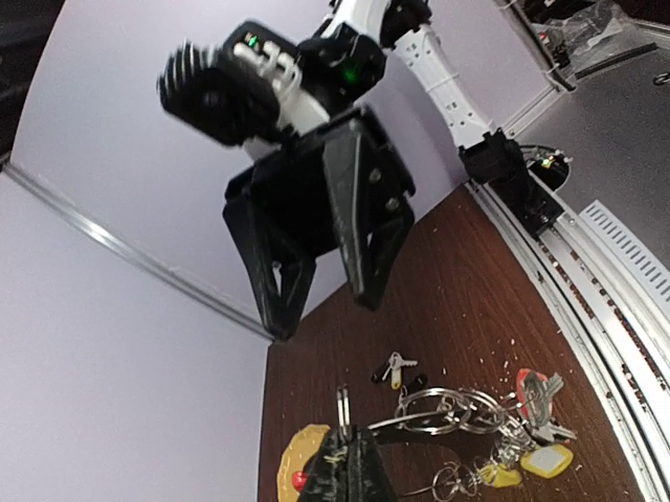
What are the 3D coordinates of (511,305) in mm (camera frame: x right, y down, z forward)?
(242, 65, 473)

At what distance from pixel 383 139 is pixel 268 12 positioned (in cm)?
54.5

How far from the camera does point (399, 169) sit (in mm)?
191

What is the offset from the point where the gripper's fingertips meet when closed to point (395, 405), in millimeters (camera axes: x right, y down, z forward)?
(80, 182, 444)

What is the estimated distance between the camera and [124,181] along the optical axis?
2.350 feet

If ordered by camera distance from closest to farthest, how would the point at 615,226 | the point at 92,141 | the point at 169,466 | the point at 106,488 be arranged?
1. the point at 615,226
2. the point at 106,488
3. the point at 169,466
4. the point at 92,141

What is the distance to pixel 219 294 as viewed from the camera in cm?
95.6

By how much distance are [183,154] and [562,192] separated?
0.745 m

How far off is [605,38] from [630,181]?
41.8 centimetres

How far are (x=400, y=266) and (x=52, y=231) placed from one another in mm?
868

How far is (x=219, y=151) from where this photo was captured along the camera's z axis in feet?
2.284

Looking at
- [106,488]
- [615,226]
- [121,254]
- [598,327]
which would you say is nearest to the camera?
[598,327]

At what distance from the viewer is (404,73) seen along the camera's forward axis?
59.5cm

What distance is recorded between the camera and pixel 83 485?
0.426 meters

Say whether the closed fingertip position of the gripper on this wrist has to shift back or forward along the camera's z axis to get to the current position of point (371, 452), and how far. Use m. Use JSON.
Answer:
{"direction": "back", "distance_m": 0.017}

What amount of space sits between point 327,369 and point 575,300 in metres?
0.512

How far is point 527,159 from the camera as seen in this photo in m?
0.589

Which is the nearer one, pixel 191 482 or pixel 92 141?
pixel 191 482

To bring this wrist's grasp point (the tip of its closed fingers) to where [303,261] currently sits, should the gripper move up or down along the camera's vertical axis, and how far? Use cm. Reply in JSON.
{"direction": "up", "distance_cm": 5.2}

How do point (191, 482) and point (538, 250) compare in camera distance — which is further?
point (191, 482)

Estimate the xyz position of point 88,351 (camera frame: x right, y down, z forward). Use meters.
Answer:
(-0.553, 0.195, 0.604)

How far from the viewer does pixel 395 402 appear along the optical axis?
0.542m

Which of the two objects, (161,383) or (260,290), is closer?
(260,290)

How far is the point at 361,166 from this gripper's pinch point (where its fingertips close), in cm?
11.4

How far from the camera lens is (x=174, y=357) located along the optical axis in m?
0.763

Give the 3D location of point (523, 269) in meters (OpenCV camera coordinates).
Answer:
(0.271, 0.012, 0.489)

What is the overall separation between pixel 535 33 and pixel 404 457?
2.647 feet
